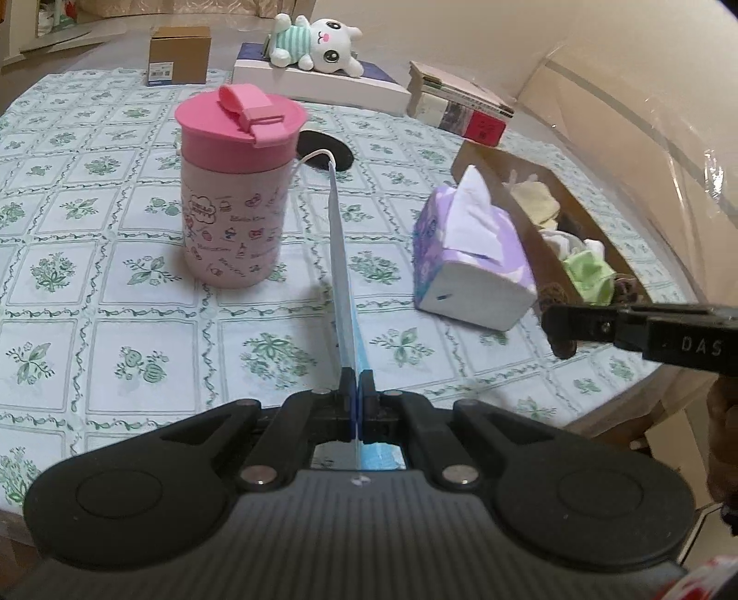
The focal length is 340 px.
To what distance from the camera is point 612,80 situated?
41.82 inches

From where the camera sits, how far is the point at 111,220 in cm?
26.5

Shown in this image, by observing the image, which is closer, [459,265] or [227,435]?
[227,435]

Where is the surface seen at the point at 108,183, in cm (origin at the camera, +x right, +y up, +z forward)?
(-27.7, 12.0, 29.3)

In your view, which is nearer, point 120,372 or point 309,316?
point 120,372

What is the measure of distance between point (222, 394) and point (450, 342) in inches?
7.63

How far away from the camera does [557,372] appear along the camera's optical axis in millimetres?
311

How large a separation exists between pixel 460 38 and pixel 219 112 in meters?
1.662

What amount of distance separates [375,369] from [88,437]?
214 mm

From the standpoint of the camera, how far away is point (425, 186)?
473 mm

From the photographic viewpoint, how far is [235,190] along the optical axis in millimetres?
205

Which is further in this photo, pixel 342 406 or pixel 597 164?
pixel 597 164

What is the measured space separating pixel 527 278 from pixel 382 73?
0.661 meters

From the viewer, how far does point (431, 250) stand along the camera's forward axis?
11.98 inches

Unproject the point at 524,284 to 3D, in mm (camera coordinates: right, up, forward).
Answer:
(142, 7, 273)

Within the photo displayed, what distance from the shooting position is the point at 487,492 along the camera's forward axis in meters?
0.053

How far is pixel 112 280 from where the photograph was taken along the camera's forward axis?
229mm
